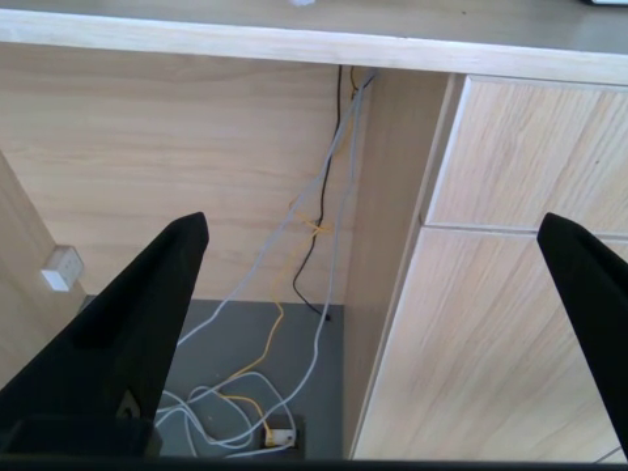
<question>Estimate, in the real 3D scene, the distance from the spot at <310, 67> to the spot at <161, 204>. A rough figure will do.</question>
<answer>About 47 cm.</answer>
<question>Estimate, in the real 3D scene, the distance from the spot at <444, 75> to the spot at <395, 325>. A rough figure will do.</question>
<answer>About 28 cm.</answer>
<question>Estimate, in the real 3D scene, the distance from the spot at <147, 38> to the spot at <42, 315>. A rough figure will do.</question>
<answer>About 101 cm.</answer>
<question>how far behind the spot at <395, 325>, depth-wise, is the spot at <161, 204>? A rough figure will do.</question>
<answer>About 52 cm.</answer>
